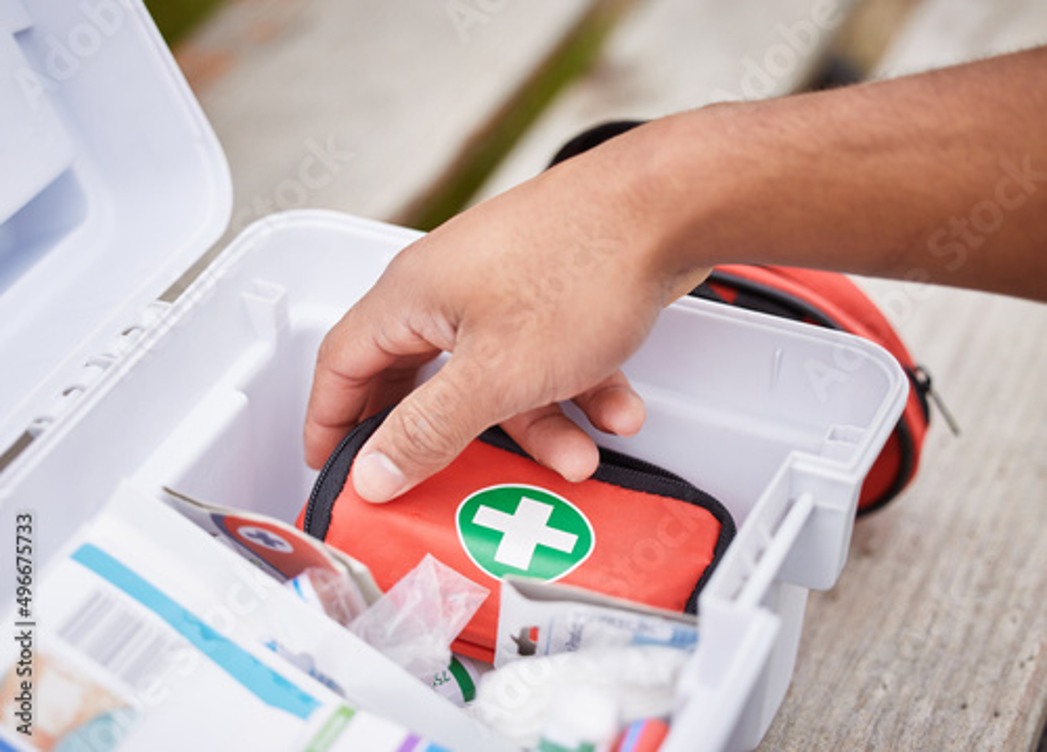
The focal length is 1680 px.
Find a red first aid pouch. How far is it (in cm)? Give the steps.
Location: (528, 526)
Edge pixels: (306, 510), (729, 539)
Apparent size = √((729 − 306)² + (539 − 510)²) = 424 px
Physical size ≈ 14.0 cm
Distance = focal length × physical size ÷ apparent size = 1680 × 14.0 ÷ 424 = 55.5 cm
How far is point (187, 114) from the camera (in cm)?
61.2
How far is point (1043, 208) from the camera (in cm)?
48.0
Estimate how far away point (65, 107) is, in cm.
60.6
